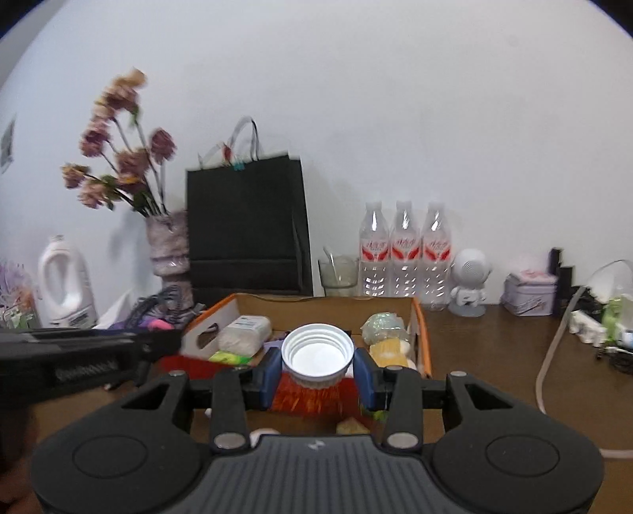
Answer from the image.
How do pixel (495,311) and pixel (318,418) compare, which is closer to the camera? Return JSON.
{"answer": "pixel (318,418)"}
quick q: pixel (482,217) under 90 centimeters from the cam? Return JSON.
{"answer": true}
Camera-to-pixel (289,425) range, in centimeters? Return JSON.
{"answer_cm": 29.7}
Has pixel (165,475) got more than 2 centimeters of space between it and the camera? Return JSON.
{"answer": true}
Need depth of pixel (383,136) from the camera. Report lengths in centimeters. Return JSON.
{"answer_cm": 54.2}
